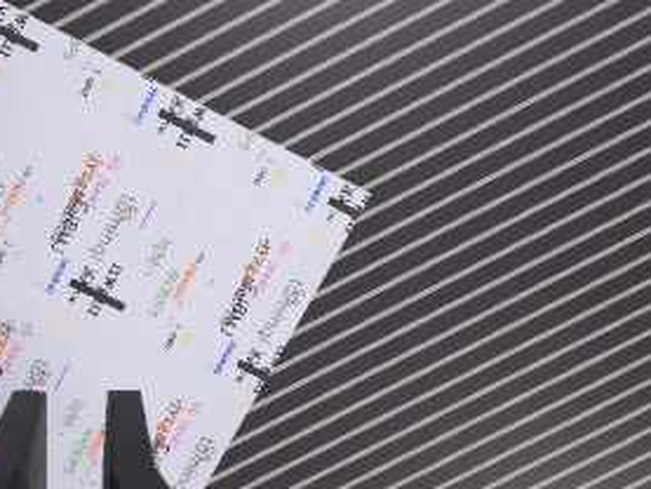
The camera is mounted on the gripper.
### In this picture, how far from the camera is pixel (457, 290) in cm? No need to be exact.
Pixel (457, 290) is at a depth of 31 centimeters.

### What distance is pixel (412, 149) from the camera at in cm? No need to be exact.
From the viewpoint of this photo, pixel (412, 149) is 30 centimeters away.

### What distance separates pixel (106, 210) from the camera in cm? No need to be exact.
Measured from the camera, pixel (106, 210) is 27 centimeters away.

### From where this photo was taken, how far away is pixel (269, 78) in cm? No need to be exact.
Pixel (269, 78) is at a depth of 28 centimeters.

